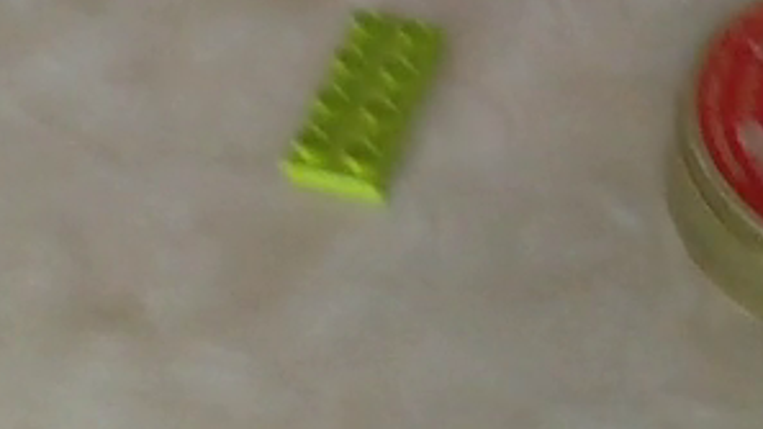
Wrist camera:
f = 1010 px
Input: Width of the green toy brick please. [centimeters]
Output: 3.0 cm
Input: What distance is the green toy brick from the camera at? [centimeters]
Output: 30.1 cm
